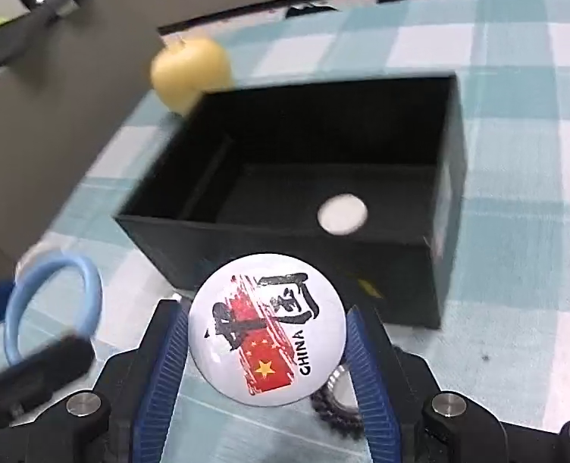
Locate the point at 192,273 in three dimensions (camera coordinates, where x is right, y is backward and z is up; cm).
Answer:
(-5.4, -26.8, -2.5)

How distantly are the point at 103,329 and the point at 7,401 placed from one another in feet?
0.58

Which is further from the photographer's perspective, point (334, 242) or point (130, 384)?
point (334, 242)

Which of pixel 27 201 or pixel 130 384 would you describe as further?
pixel 27 201

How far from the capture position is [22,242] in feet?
1.45

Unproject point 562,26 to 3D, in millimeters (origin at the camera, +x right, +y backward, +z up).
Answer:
(254, -337, 179)

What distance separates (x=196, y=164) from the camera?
1.000 feet

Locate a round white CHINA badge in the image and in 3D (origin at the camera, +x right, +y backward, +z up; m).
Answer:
(267,339), at (-0.004, -0.113, -0.027)

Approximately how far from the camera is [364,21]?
1.479 ft

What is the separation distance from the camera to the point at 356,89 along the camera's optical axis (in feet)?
0.86

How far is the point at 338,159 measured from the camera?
0.31 metres

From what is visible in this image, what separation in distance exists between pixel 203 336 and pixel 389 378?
0.05 meters

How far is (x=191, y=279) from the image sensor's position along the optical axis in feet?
0.91

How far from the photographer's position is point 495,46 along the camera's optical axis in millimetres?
350

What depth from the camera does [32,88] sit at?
0.42m

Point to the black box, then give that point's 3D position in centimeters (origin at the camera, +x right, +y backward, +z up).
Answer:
(301, 237), at (0.7, -19.6, -0.3)

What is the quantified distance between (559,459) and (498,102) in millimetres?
297

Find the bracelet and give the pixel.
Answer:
[54,305]

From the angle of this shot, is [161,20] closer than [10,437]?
No
